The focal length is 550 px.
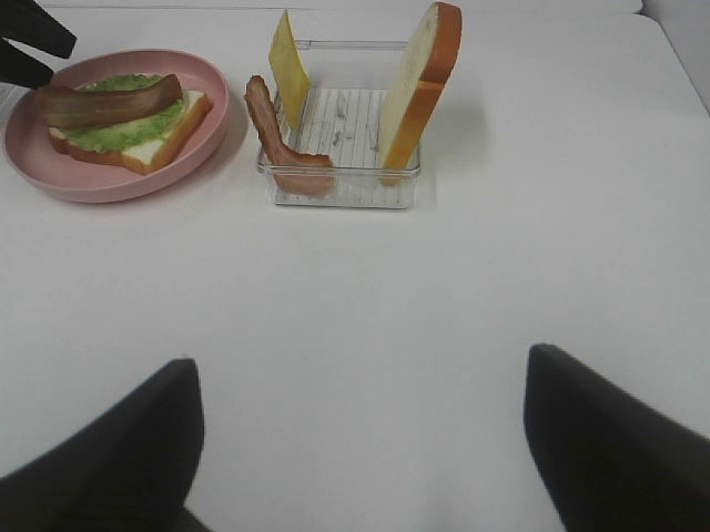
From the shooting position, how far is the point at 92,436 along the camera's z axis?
0.281 ft

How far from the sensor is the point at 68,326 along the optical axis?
15.91 inches

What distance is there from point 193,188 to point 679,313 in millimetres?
396

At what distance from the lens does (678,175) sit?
0.483m

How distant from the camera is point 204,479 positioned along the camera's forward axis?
33.4cm

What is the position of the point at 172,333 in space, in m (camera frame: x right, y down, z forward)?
(-0.131, 0.062, 0.398)

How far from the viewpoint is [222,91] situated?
54.1cm

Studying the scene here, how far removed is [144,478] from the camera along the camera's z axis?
9.1cm

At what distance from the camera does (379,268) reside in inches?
16.89

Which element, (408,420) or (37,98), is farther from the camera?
(37,98)

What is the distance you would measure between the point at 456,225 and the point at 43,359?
320 mm

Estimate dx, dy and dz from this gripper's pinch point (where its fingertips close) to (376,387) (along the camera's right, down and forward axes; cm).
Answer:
(1.4, 6.2, 24.7)

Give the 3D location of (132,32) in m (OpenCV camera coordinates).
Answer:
(-0.262, -0.251, 0.657)

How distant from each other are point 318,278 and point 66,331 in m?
0.184

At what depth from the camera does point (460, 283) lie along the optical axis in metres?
0.418

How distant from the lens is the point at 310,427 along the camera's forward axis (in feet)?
1.155

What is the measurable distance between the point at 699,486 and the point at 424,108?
378 mm

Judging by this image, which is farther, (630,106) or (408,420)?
(630,106)

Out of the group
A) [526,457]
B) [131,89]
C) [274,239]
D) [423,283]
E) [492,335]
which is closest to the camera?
[526,457]

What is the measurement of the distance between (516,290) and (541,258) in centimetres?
3.9

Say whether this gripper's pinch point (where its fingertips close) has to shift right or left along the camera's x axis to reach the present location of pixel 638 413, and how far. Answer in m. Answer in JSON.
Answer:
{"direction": "right", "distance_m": 0.044}

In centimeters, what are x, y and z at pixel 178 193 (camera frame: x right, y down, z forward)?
(-15.5, -4.6, 48.7)

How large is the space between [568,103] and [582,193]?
0.124m

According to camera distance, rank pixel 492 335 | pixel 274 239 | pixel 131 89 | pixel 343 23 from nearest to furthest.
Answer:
pixel 492 335 → pixel 274 239 → pixel 131 89 → pixel 343 23

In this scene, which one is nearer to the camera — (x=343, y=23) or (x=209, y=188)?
(x=209, y=188)

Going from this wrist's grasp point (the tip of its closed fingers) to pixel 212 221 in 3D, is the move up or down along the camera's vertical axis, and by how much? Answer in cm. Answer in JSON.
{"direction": "up", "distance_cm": 5.2}

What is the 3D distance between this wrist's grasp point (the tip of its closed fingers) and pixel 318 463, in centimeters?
24.0
